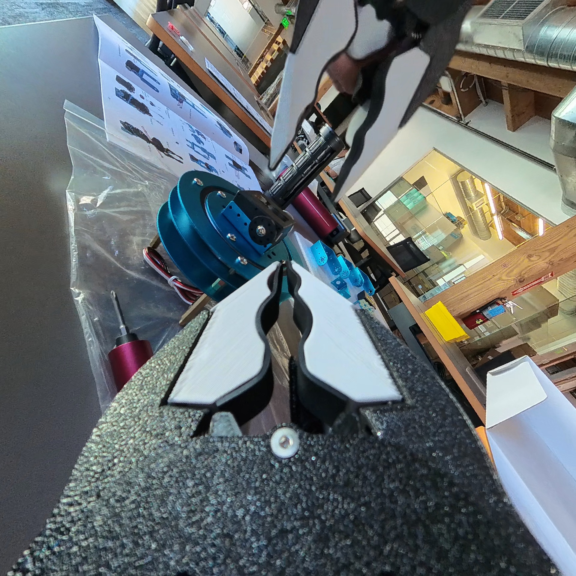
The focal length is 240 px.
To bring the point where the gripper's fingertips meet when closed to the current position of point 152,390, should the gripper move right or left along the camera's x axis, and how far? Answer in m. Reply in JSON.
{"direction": "left", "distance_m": 0.036}

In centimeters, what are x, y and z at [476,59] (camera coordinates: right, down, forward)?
(242.9, -294.2, 310.8)

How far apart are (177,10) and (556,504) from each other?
2.214 m

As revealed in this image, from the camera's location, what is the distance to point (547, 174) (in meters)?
3.379

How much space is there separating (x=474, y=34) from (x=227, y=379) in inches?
172.69

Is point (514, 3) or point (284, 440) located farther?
point (514, 3)

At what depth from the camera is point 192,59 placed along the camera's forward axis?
2.822 ft

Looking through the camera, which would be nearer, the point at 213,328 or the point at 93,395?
the point at 213,328

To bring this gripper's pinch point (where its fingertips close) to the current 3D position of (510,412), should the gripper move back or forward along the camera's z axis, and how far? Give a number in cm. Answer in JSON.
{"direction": "forward", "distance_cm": 18.3}

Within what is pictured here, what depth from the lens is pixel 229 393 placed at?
65mm

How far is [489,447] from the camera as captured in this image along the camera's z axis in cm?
29.6

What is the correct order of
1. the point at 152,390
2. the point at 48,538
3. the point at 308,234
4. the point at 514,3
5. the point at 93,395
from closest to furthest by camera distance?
1. the point at 48,538
2. the point at 152,390
3. the point at 93,395
4. the point at 308,234
5. the point at 514,3

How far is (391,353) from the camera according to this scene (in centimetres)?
7.6

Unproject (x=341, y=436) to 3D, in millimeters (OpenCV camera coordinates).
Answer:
(12, 32, 53)

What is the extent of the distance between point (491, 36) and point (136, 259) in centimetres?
413.5

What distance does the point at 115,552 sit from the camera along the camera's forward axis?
0.125ft

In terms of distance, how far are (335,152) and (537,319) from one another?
4300 mm

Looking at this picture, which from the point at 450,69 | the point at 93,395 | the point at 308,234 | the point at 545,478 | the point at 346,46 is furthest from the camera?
the point at 450,69

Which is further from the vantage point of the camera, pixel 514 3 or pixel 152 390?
pixel 514 3

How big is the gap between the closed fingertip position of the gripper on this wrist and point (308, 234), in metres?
0.466

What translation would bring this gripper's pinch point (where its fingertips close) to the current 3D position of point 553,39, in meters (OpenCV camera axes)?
(2.276, -2.112, 1.916)

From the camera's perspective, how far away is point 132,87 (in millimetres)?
354

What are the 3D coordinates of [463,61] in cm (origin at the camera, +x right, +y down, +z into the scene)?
(238.8, -308.1, 328.0)

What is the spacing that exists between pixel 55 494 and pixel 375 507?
0.127 m

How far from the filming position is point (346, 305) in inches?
3.85

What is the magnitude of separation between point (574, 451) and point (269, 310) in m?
0.744

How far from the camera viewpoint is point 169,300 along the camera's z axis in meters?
0.186
